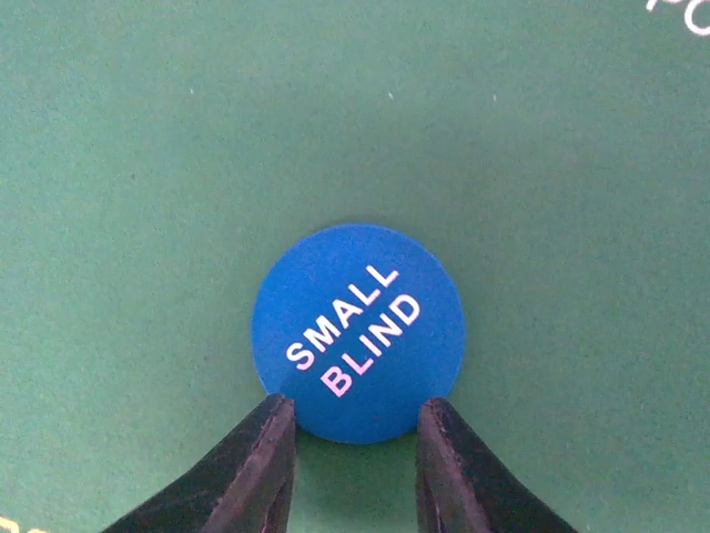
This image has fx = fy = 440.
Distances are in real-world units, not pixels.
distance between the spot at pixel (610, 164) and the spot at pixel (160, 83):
0.112 metres
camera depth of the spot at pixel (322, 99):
0.106 metres
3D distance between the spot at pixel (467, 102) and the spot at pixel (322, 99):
0.035 metres
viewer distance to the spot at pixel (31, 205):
0.106 metres
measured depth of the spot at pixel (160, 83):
0.108 metres
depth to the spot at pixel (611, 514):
0.097 metres
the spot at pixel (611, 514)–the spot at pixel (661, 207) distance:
0.072 metres
